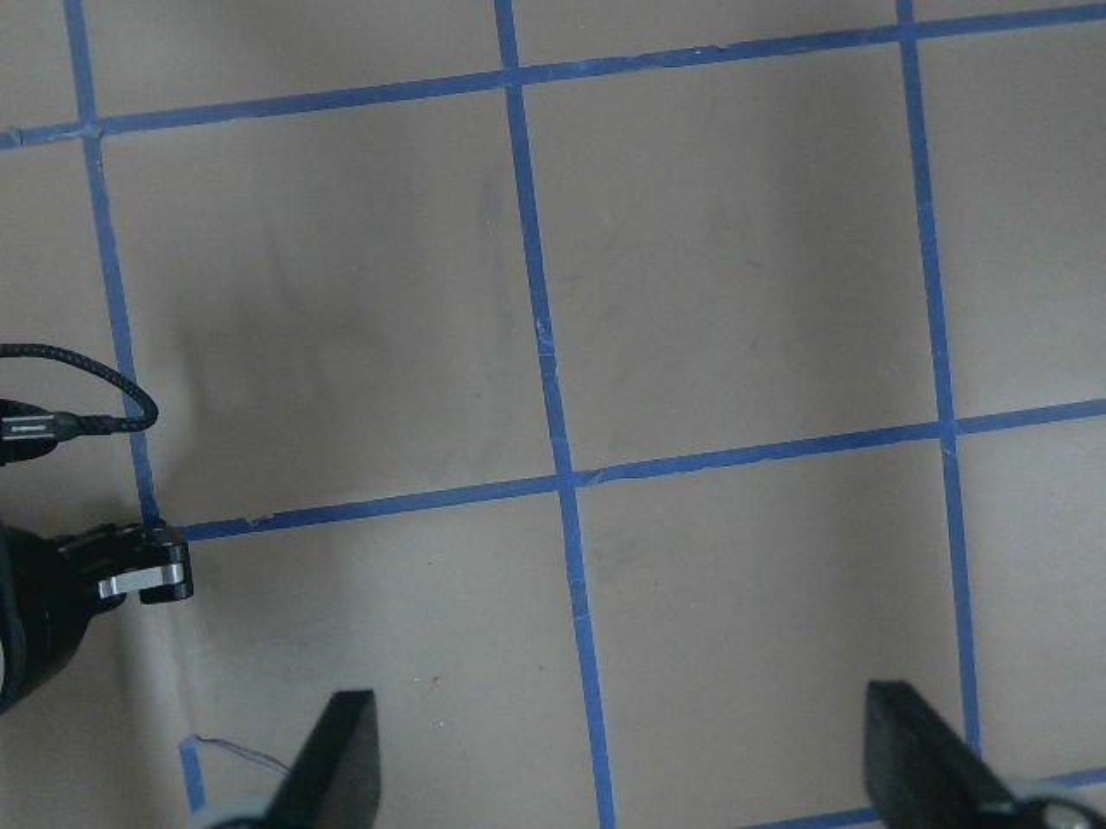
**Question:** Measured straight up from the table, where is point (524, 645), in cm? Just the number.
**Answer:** 0.0

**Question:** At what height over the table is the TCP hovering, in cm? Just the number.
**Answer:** 32.6

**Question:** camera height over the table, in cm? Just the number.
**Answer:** 48.0

